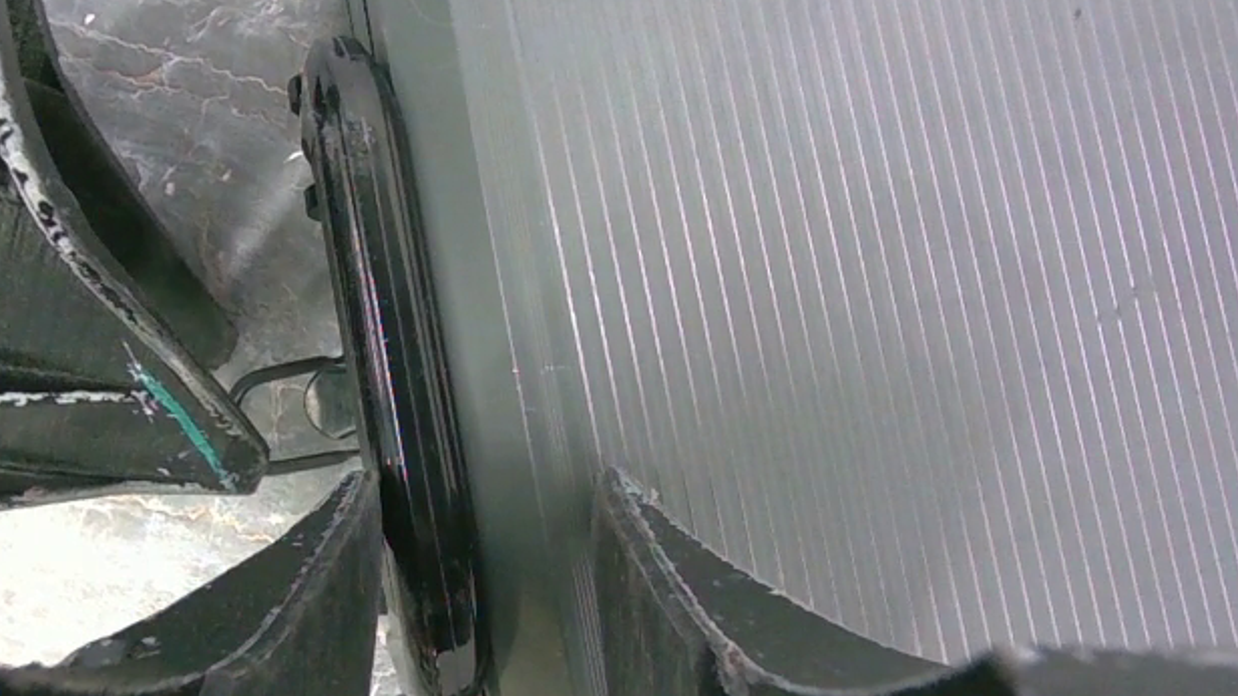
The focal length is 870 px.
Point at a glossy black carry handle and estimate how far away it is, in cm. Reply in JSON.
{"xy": [360, 202], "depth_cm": 15.3}
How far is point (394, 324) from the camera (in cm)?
15.2
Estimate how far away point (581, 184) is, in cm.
15.7
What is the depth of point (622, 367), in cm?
15.5
